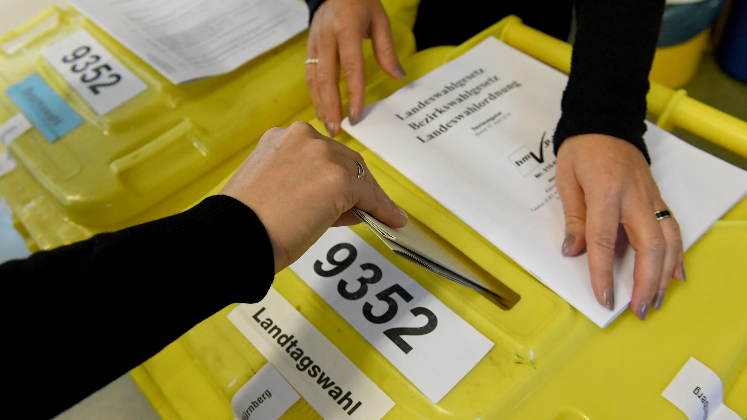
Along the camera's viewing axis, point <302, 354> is 53.7 cm out.
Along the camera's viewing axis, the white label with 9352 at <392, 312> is 54.4 cm out.
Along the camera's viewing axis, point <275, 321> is 55.9 cm out.
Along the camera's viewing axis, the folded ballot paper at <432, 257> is 47.6 cm out.
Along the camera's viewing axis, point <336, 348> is 53.5 cm out.
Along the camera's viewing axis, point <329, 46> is 69.4 cm out.
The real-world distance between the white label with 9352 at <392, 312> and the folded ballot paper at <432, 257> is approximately 9.2 cm.
